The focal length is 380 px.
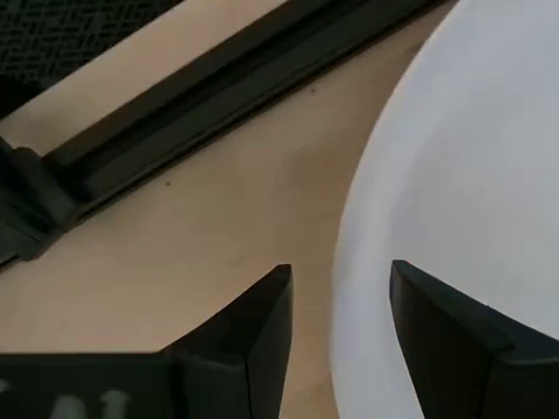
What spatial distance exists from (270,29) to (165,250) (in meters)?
0.078

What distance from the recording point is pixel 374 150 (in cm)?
11.0

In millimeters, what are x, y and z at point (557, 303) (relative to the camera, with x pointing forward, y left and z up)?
(115, -90, -30)

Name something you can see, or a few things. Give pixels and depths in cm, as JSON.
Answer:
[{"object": "black frame rail", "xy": [197, 116], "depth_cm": 11.0}]

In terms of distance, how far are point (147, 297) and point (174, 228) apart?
0.087ft

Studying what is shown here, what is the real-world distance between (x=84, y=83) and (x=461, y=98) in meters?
0.118

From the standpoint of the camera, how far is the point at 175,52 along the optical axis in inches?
4.73

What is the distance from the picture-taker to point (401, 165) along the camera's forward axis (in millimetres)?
112

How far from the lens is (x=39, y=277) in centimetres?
13.7

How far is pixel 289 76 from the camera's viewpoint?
10.9 centimetres

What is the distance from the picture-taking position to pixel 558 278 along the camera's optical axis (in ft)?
0.376

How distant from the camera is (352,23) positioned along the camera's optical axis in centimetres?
10.5

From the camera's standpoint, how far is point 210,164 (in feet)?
0.411

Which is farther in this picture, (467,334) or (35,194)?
(35,194)

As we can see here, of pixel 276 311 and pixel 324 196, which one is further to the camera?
pixel 324 196

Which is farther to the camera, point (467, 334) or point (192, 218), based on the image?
point (192, 218)

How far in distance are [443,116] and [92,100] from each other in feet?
0.359

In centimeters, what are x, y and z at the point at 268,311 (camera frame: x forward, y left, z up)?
(7.5, 0.2, -2.0)
